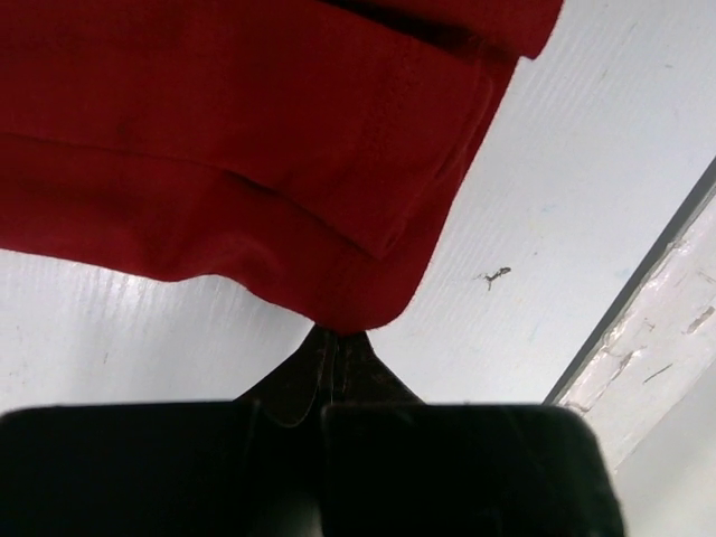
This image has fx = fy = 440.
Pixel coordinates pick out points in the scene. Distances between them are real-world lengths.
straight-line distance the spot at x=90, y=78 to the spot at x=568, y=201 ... 17.3 centimetres
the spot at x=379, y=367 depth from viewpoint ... 9.7 centimetres
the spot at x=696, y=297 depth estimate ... 22.0 centimetres
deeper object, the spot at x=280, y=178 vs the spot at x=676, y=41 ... the spot at x=676, y=41
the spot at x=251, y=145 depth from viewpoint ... 13.0 centimetres
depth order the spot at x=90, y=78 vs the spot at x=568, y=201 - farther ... the spot at x=568, y=201
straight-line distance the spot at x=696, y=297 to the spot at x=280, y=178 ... 21.8 centimetres
